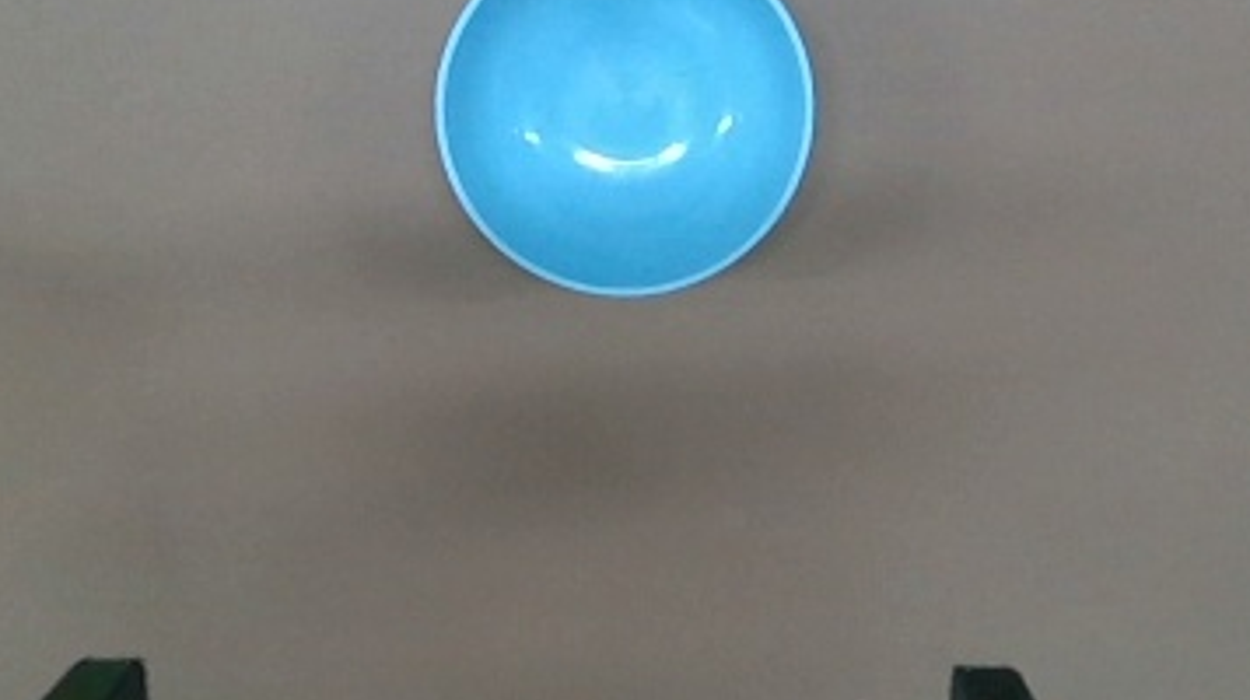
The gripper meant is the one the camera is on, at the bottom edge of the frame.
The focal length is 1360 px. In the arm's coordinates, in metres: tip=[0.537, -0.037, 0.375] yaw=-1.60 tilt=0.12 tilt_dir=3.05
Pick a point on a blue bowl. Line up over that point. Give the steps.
Blue bowl: at (625, 96)
Where the gripper would land: (621, 143)
Error right in the image ≈ 0.001 m
Error up in the image ≈ 0.018 m
Image right, in the arm's axes = (cos(yaw), sin(yaw)) = (cos(-1.60), sin(-1.60)) = (-0.029, -1.000)
Image up, in the arm's axes = (-sin(yaw), cos(yaw)) = (1.000, -0.029)
Move = error right × image right + error up × image up = 0.001 × (-0.029, -1.000) + 0.018 × (1.000, -0.029) = (0.018, -0.002) m
New position = tip + move = (0.537, -0.037) + (0.018, -0.002) = (0.555, -0.039) m
Distance to move = √(0.018² + (-0.002)²) = 0.018 m
Lined up already (within 0.02 m)? 0.018 < 0.02, so yes
